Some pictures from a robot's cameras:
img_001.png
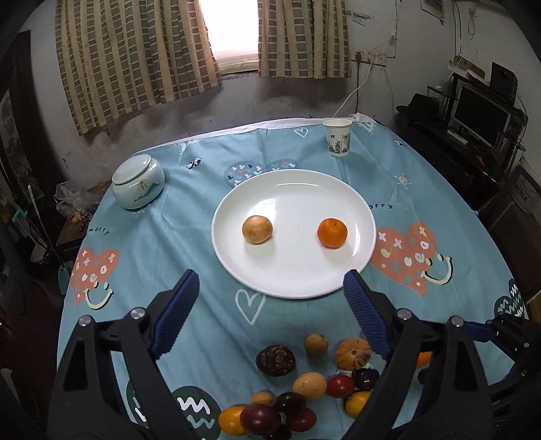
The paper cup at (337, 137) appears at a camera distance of 45 cm.
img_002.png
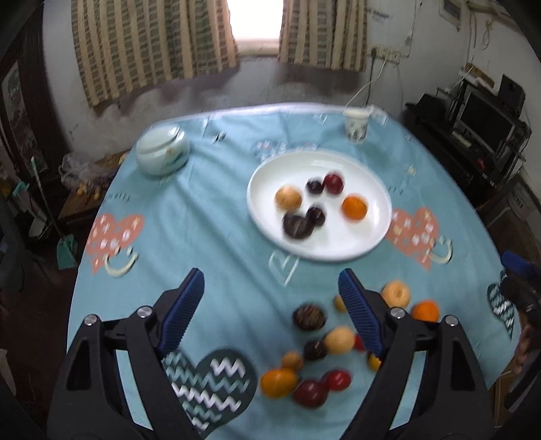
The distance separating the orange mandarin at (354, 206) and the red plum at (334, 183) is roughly 6 cm.
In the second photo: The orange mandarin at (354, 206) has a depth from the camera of 32 cm.
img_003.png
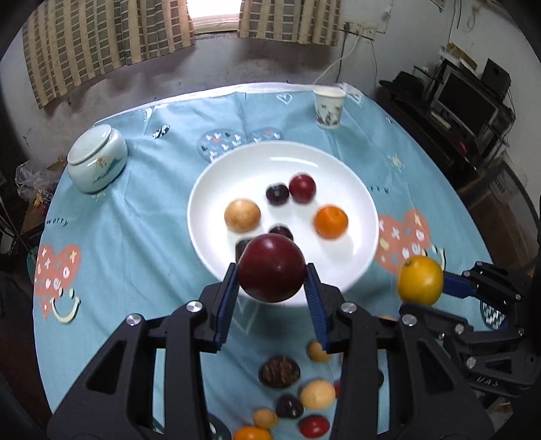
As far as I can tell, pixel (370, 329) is 6 cm from the camera.
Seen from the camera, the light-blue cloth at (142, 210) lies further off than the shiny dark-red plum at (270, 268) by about 17 cm.
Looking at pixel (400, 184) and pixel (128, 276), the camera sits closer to pixel (128, 276).
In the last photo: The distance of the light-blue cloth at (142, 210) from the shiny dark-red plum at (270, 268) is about 26 cm.
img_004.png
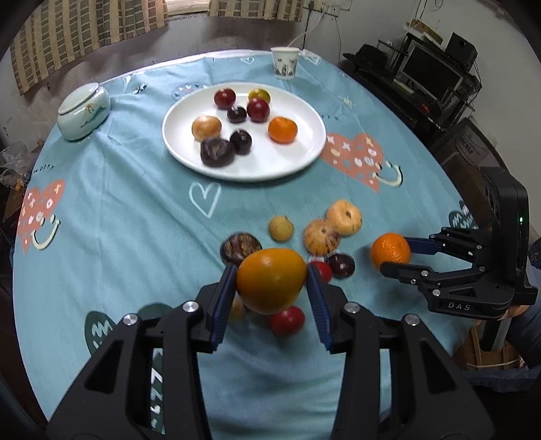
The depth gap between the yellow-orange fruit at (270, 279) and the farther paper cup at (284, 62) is 31 cm.
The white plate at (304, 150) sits 31 cm from the camera.
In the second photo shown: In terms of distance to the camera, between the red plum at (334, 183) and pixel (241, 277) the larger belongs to the red plum at (334, 183).
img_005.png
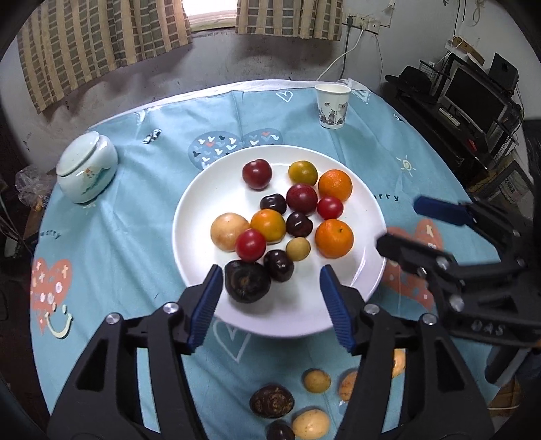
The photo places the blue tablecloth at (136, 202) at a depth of 27 cm.
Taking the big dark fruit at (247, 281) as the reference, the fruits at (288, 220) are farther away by 4 cm.
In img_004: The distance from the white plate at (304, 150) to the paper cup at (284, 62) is 29 cm.
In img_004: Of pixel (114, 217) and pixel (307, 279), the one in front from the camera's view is pixel (307, 279).
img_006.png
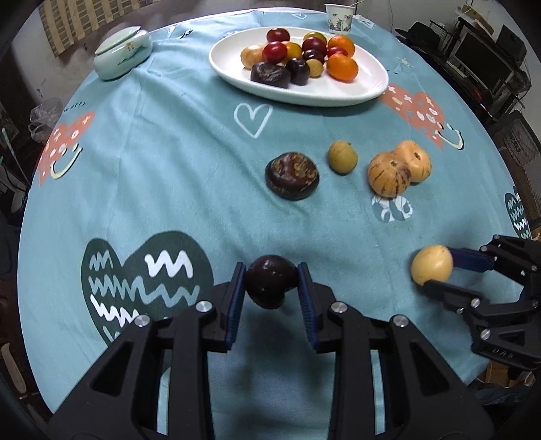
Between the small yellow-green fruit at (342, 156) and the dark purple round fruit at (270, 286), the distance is 12 cm.
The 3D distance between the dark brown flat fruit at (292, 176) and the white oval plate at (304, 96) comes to 9 cm.
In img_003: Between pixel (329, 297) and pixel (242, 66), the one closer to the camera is pixel (329, 297).
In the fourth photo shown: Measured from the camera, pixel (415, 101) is 78 cm away.
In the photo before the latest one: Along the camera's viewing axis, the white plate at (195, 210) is 25 cm out.
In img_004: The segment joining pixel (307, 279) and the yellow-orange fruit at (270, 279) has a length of 2 cm.
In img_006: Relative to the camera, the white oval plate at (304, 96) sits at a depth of 18 cm.
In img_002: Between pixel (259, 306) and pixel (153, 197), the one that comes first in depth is pixel (259, 306).
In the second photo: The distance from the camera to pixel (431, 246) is 30 cm.
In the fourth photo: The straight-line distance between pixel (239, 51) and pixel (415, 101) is 91 cm.
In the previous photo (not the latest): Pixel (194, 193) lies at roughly 25 cm from the camera.
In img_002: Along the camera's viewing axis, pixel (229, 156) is 46 cm out.
